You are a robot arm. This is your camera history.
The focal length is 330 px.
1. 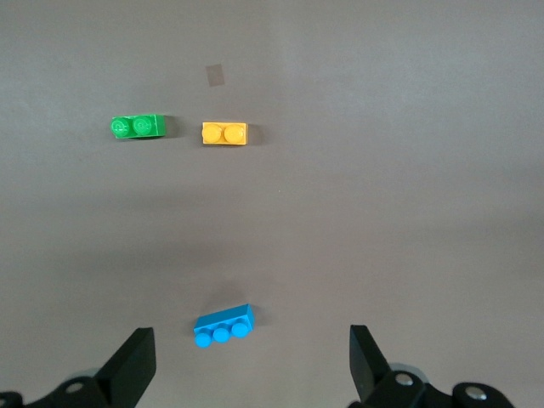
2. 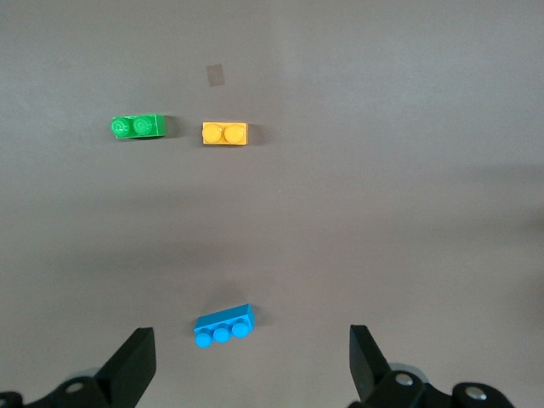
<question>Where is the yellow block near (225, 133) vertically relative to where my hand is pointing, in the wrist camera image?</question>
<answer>A correction of 5.5 inches up.</answer>
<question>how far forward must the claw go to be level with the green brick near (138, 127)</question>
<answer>12.1 inches or so.</answer>
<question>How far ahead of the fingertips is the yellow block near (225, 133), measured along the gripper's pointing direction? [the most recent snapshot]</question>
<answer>Roughly 12.5 inches.</answer>
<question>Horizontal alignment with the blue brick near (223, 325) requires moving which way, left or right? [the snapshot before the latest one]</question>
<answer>Left, that's it.</answer>
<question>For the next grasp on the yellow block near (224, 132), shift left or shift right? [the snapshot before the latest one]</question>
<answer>Left, as far as I can tell.</answer>
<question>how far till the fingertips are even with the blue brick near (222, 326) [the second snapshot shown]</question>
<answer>Something like 14.6 inches.</answer>
